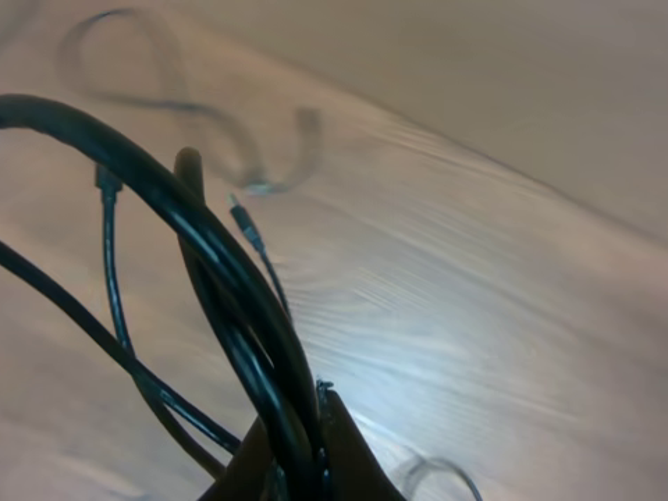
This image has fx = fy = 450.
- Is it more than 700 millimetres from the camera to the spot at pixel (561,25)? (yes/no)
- no
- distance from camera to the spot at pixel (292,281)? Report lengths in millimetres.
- around 532 millimetres
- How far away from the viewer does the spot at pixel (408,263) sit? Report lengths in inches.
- around 22.1 inches
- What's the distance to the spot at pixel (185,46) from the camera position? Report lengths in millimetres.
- around 615 millimetres
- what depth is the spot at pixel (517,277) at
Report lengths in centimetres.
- around 57.6 centimetres
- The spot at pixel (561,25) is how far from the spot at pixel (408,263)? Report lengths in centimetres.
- around 28.8 centimetres
